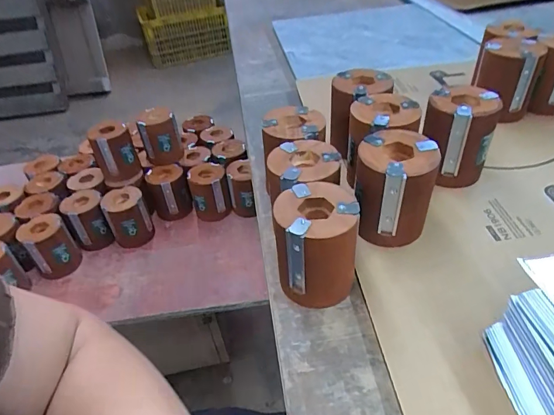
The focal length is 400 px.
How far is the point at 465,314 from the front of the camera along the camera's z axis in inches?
14.59

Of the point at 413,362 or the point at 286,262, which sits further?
the point at 286,262

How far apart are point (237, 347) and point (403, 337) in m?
0.770

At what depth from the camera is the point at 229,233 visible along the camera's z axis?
2.771ft

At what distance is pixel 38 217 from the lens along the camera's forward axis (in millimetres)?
772

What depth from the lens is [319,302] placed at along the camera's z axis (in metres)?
0.404

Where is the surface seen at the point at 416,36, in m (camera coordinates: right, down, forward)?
(0.346, -0.425, 1.005)

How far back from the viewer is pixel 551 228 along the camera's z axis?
17.85 inches

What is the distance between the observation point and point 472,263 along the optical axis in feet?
1.344

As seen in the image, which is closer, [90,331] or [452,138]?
[90,331]

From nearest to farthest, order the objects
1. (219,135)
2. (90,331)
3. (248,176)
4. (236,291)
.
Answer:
(90,331), (236,291), (248,176), (219,135)

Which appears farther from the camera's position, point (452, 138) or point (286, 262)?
point (452, 138)

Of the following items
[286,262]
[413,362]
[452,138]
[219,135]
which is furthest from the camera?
[219,135]

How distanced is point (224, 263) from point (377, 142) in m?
0.444

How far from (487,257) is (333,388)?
210 mm

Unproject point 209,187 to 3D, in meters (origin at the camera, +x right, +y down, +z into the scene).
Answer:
(-0.140, -0.042, 0.838)

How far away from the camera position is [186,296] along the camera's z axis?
2.378 ft

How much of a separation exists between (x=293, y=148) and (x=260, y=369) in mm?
800

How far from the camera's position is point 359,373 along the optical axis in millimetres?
353

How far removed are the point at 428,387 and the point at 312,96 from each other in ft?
2.100

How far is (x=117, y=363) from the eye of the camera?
0.248 m

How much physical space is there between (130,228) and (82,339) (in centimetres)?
59.0

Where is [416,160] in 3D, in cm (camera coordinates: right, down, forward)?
(13.8, -4.7, 39.9)
